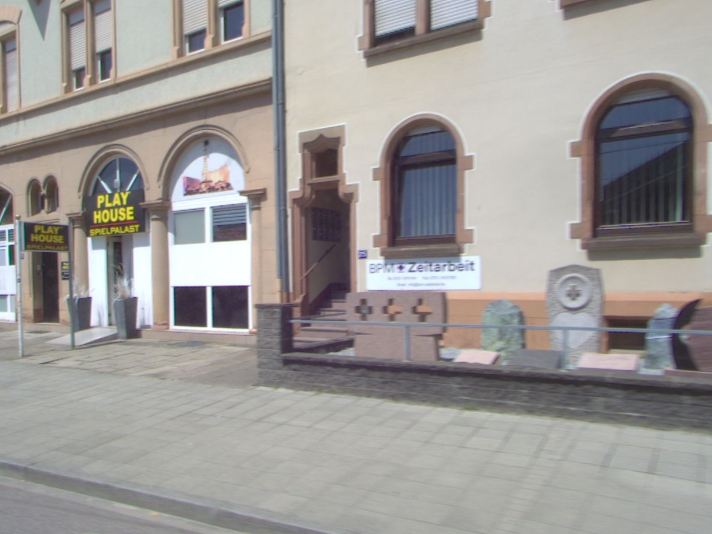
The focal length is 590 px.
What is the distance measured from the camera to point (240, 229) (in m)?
12.0

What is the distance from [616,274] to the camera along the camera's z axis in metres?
8.45

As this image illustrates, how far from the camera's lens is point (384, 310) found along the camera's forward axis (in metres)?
7.87

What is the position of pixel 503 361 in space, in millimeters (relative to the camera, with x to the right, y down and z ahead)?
(1852, 1163, 7662)

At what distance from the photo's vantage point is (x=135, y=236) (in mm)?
13521

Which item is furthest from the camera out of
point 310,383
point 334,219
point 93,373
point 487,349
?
point 334,219

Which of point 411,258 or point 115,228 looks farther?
point 115,228

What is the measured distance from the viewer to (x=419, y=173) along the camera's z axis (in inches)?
416

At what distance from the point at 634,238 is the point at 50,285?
46.3ft

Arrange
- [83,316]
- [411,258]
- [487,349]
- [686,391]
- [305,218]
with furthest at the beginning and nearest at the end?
[83,316] → [305,218] → [411,258] → [487,349] → [686,391]

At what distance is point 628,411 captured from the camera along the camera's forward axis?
5556mm

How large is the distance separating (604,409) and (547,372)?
59cm

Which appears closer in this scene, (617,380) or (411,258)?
(617,380)

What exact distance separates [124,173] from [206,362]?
6.22 m

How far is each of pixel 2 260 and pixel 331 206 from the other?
11.0 m

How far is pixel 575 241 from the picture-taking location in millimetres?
8725

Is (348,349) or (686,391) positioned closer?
(686,391)

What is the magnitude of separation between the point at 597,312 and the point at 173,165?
916 cm

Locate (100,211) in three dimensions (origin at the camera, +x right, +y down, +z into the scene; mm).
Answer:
(-6186, -1284, 13806)

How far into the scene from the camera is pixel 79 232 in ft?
46.9

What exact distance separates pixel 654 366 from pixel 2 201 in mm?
17245

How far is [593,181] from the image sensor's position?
8658 mm

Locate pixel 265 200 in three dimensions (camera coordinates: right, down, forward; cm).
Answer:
(-177, -124, 1139)
